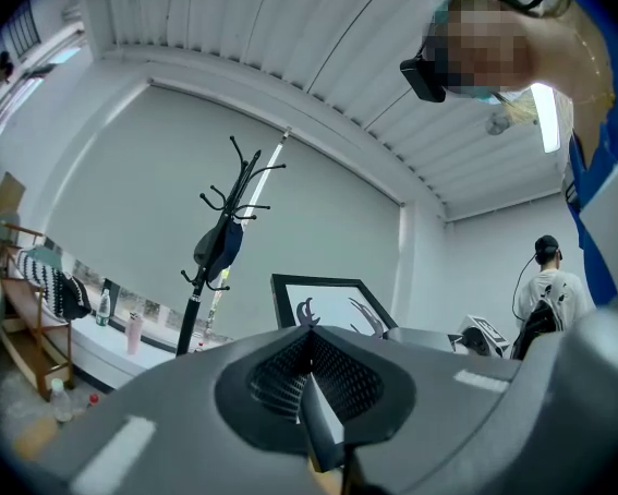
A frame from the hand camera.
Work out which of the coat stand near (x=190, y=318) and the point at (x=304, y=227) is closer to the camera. coat stand near (x=190, y=318)
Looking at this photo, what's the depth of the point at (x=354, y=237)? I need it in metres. 1.578
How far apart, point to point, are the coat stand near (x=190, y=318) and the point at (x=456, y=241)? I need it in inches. 127.0
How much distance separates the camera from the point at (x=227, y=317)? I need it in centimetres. 99.5
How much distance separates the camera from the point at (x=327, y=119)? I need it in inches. 52.6
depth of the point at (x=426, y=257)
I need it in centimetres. 182.5
